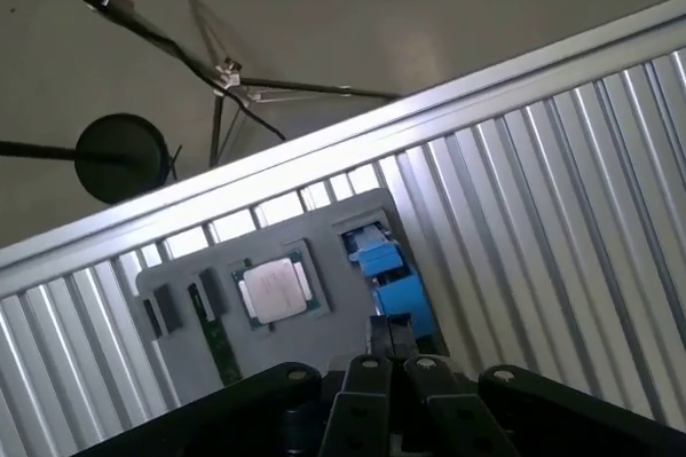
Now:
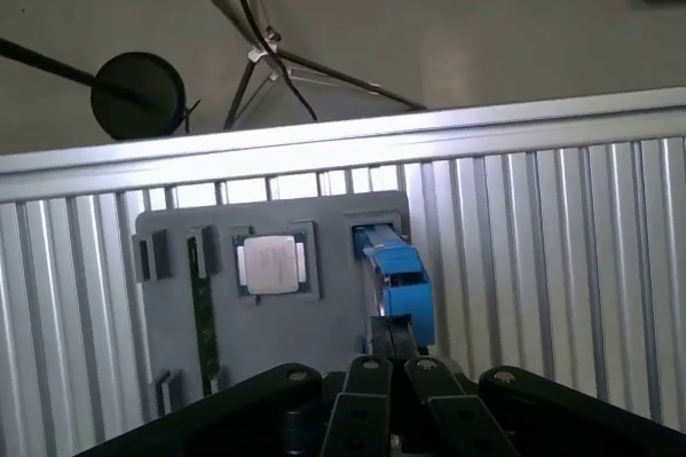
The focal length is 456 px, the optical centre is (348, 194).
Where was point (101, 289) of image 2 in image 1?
[119, 355]
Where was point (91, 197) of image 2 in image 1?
[87, 270]
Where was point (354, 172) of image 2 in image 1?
[332, 180]
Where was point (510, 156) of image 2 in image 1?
[479, 126]
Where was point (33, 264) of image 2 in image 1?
[49, 347]
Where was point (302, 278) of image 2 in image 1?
[308, 296]
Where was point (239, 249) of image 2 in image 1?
[241, 283]
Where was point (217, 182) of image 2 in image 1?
[204, 224]
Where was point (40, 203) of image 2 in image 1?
[40, 288]
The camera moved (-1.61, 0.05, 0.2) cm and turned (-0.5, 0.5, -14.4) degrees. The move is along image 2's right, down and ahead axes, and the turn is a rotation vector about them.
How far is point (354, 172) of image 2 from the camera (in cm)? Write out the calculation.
In image 1: (332, 180)
Lens distortion: small
Corrected for the turn = (332, 180) rotated by (0.5, -0.5, 14.4) degrees = (333, 172)
Disparity in x = 333 − 354 = -21 px
Pixels from centre = 333 − 348 = -15 px
Depth = (focal length × move right − pixels from centre × move ahead) / disparity = (456 × (-1.61) − (-15) × 0.2) / (-21) = (-734.16 − (-3)) / (-21) = -731.16 / (-21) = 34.8 cm
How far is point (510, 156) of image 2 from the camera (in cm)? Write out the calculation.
In image 1: (479, 126)
Lens distortion: small
Corrected for the turn = (479, 126) rotated by (0.5, -0.5, 14.4) degrees = (488, 156)
Disparity in x = 488 − 510 = -22 px
Pixels from centre = 488 − 348 = 140 px
Depth = (focal length × move right − pixels from centre × move ahead) / disparity = (456 × (-1.61) − 140 × 0.2) / (-22) = (-734.16 − 28) / (-22) = -762.16 / (-22) = 34.6 cm
